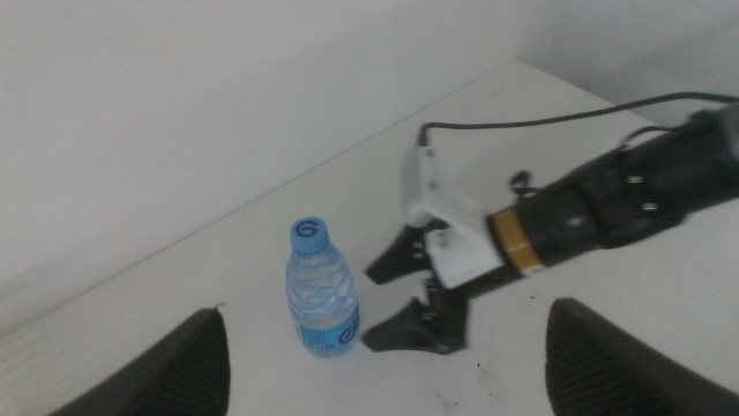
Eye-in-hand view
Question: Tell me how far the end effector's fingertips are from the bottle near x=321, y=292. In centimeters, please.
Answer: 34.8 cm

